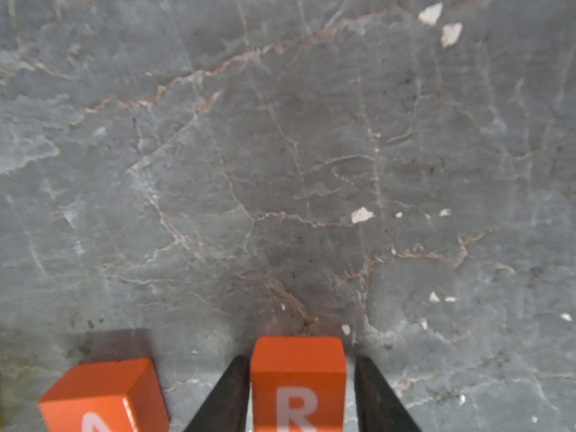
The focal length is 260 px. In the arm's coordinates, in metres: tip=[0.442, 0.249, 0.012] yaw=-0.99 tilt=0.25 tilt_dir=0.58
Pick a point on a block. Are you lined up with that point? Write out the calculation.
Block: pixel (299, 367)
Where the gripper would land: (307, 368)
Error right in the image ~ -0.002 m
Error up in the image ~ 0.012 m
Image right, in the arm's axes = (cos(yaw), sin(yaw)) = (cos(-0.99), sin(-0.99)) = (0.549, -0.836)
Image up, in the arm's axes = (-sin(yaw), cos(yaw)) = (0.836, 0.549)
Move = error right * image right + error up * image up = -0.002 * (0.549, -0.836) + 0.012 * (0.836, 0.549) = (0.009, 0.008) m
New position = tip + move = (0.442, 0.249) + (0.009, 0.008) = (0.451, 0.257) m
Distance to move = sqrt(0.009**2 + 0.008**2) = 0.012 m
Lined up (within 0.02 m)? 0.012 < 0.02, so yes
